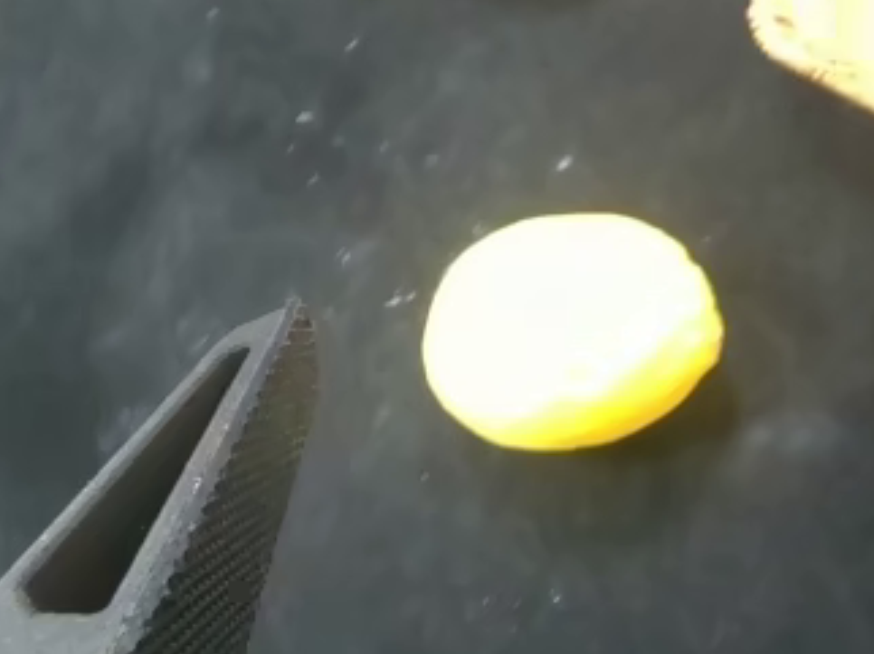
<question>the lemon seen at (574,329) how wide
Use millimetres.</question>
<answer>85 mm</answer>
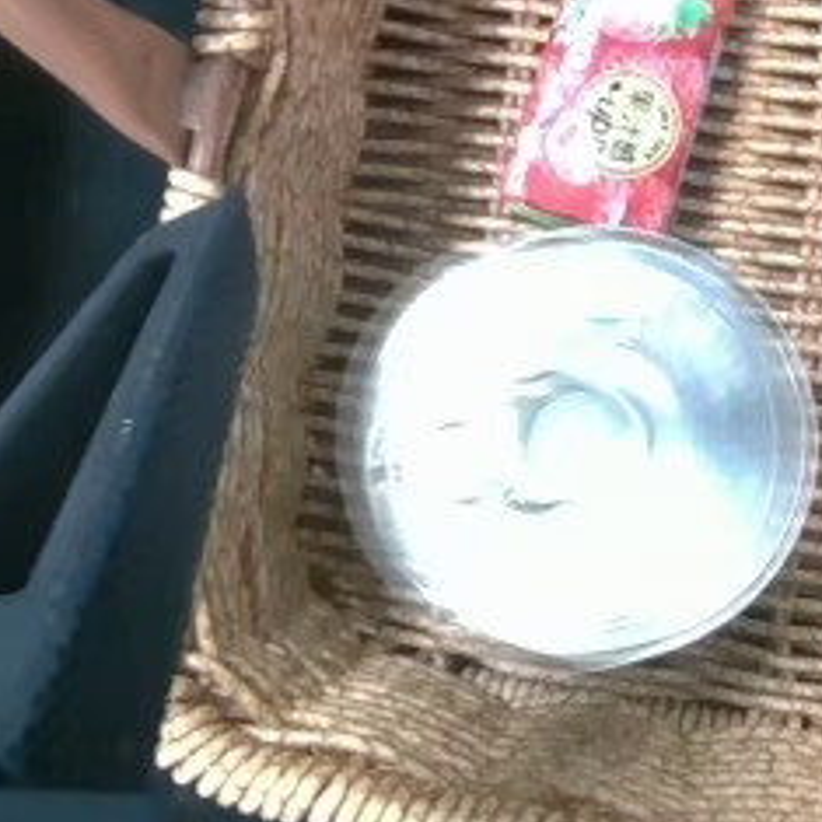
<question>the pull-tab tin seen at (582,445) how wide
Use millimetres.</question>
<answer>72 mm</answer>
